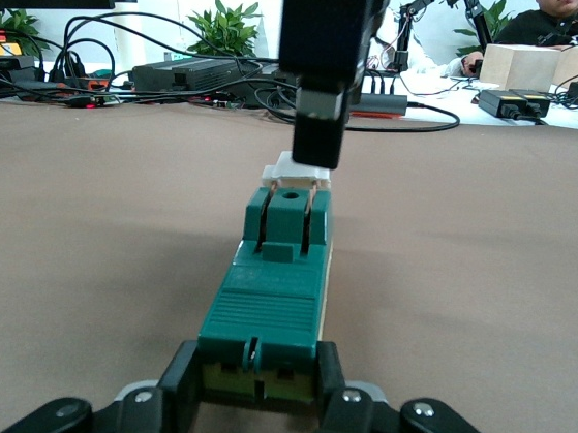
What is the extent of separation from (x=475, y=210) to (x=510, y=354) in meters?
0.161

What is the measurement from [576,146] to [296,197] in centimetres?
44.5

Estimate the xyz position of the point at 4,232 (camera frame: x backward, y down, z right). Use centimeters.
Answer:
(-27.1, 1.1, -19.4)

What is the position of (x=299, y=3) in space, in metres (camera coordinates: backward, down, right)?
(-0.145, -0.076, 0.004)

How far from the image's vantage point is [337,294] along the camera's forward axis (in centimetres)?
21.4

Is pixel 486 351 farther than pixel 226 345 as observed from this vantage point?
Yes

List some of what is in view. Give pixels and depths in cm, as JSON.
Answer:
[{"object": "narrow dark-green block", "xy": [271, 289], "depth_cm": 16.5}]

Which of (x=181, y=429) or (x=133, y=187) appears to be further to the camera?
(x=133, y=187)

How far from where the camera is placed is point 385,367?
0.167 meters

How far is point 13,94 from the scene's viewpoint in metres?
0.722

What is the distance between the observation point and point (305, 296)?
0.161m

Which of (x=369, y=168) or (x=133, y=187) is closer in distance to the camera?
(x=133, y=187)

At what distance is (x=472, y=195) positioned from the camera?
34.1 centimetres

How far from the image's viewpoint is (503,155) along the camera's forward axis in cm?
44.5

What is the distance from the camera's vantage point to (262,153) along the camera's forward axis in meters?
0.441

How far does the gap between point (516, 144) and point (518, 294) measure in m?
0.341

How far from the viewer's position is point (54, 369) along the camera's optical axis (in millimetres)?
164

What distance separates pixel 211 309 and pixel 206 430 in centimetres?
4.3
